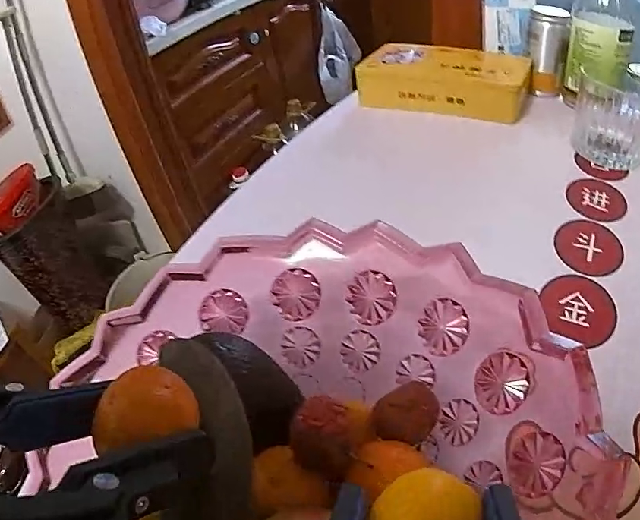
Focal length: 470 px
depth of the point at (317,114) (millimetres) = 1685
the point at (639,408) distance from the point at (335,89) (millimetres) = 1651
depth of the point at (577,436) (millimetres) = 149
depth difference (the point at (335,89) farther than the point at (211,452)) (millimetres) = 1546
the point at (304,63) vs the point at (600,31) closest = point at (600,31)
